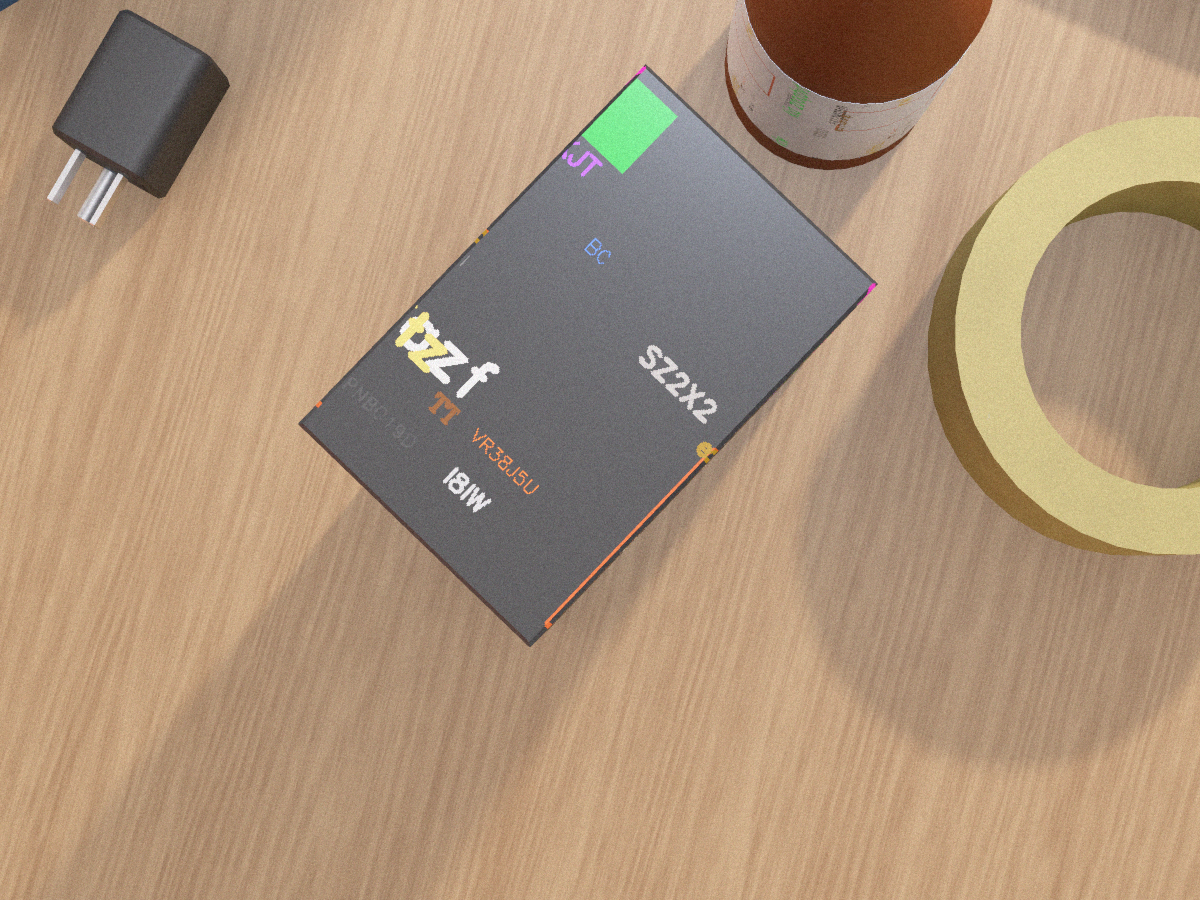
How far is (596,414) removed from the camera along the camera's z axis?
0.43 m

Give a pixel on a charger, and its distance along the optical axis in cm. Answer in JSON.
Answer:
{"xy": [136, 113], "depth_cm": 56.4}

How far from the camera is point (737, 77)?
1.859 ft

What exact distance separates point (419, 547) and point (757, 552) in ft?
0.29

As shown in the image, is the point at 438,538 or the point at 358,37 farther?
the point at 358,37

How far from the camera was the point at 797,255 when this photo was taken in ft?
1.42

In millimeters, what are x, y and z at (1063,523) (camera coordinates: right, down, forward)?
(114, 18, 545)

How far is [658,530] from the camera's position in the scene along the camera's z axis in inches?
23.29

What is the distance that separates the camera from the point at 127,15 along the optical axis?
1.855 ft

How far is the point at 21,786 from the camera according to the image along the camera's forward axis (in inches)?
23.18

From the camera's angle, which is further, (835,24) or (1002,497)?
(1002,497)

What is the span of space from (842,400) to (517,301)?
0.18m

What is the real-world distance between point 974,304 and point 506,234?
157 millimetres

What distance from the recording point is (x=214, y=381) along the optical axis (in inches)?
23.40

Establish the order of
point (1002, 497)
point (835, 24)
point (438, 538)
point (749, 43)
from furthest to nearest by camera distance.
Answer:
point (1002, 497) > point (749, 43) > point (835, 24) > point (438, 538)

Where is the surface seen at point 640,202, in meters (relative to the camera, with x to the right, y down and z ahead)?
(0.008, -0.048, 0.434)

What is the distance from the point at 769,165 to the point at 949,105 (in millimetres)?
51

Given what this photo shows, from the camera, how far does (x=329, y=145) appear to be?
0.60 metres
